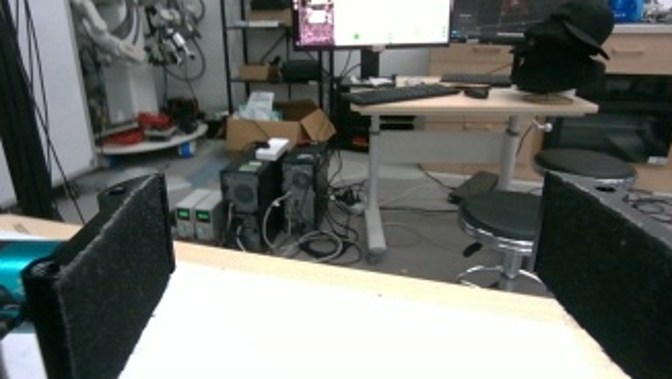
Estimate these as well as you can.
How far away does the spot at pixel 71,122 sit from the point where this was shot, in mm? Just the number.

2399

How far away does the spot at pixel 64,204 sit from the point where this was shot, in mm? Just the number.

2330

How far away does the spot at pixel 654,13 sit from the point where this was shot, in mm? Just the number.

2455

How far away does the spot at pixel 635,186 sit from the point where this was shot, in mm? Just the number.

2631

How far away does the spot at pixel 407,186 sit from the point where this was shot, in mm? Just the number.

2631

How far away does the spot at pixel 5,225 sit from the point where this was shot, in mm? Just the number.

722

